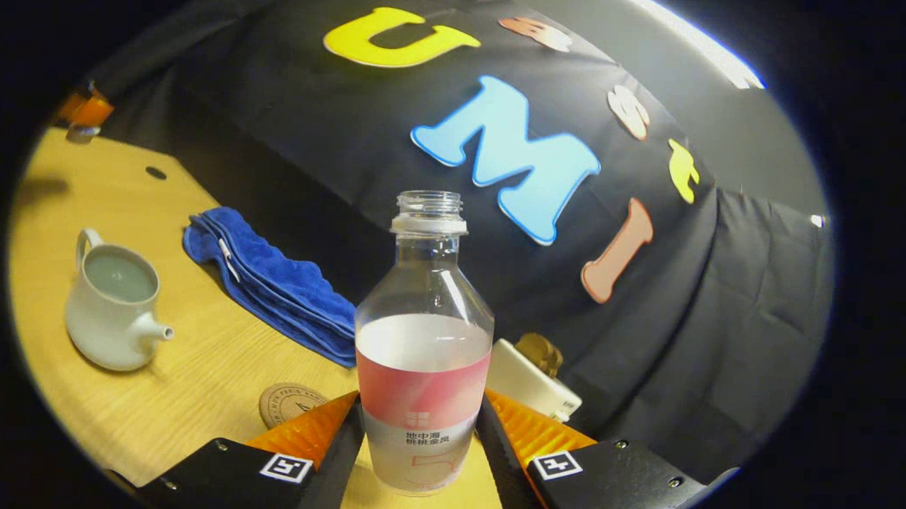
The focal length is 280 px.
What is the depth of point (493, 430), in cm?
9.3
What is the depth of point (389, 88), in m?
0.44
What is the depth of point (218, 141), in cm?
38.7
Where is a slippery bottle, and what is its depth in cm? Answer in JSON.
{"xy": [422, 313], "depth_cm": 9.3}
